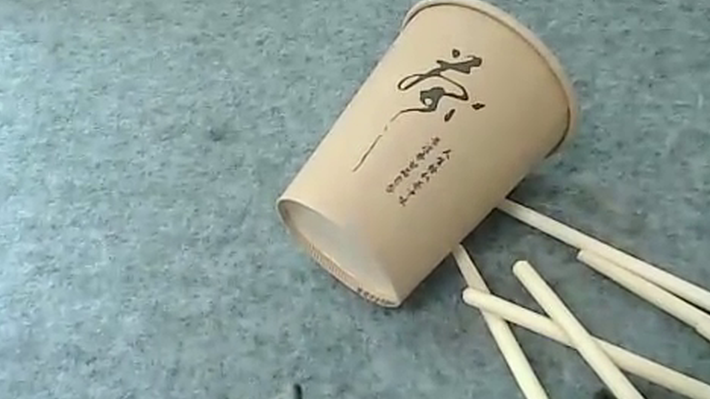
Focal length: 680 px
**Question:** what length is the cup
**Answer:** 9.4 centimeters.

**Question:** how far away is the cup from the camera in this shot
**Answer:** 19.1 centimeters.

**Question:** Set the gripper width for the cup: how wide is it?
**Answer:** 5.4 centimeters.

